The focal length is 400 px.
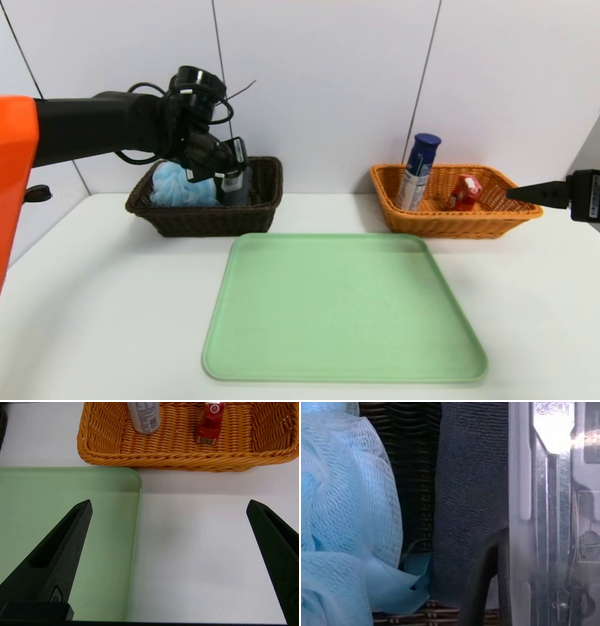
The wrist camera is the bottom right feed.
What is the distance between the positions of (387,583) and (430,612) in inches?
2.73

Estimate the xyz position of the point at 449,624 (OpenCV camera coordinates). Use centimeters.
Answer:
(0.0, 6.6, 23.3)

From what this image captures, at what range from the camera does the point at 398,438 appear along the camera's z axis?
250mm

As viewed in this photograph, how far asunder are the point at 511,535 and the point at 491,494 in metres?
0.046

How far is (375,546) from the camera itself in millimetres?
163

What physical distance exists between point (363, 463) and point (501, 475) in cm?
5.8

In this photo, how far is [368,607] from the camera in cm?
15.8

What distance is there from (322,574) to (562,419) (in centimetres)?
9.5

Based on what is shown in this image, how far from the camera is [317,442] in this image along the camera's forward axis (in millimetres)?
145

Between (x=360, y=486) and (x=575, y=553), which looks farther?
(x=360, y=486)

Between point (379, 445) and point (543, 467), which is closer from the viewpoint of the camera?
point (543, 467)

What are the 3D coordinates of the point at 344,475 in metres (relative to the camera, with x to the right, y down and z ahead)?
(-0.035, -0.013, 0.149)

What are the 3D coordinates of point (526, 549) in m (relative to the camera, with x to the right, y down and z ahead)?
(0.027, 0.012, 0.137)

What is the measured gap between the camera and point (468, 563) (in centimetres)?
18.6

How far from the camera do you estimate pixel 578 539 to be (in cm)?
13.1

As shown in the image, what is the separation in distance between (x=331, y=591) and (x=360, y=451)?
0.052 meters

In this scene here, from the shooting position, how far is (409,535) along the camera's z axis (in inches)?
9.51

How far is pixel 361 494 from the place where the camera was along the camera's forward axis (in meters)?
0.154

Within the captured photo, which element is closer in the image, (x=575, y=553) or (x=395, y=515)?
(x=575, y=553)

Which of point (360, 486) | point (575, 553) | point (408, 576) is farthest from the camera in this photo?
point (408, 576)

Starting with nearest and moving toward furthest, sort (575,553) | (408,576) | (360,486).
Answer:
(575,553) < (360,486) < (408,576)

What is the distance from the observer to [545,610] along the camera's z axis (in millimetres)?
135
